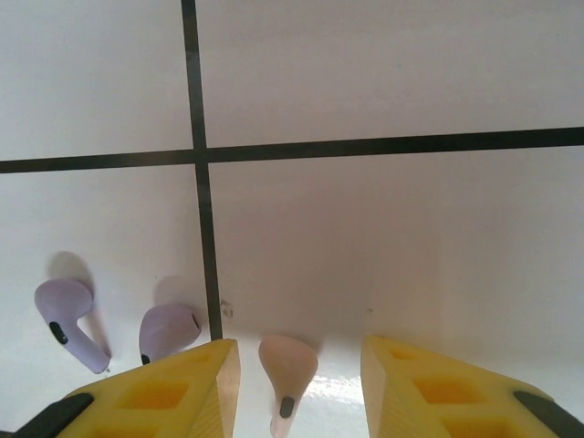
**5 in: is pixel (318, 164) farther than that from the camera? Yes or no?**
no

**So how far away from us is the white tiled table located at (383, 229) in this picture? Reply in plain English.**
The depth is 3.6 in.

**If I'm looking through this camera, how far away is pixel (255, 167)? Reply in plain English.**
Pixel (255, 167) sits about 3.8 in away.

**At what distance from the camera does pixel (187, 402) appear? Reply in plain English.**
It's roughly 2.4 in from the lens.

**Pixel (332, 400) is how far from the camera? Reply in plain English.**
Roughly 4.0 in.

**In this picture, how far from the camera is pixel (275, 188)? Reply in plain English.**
About 3.8 in.

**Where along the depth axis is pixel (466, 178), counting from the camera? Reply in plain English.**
Close to 3.3 in.

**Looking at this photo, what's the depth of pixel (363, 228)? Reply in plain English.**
3.6 in, roughly.

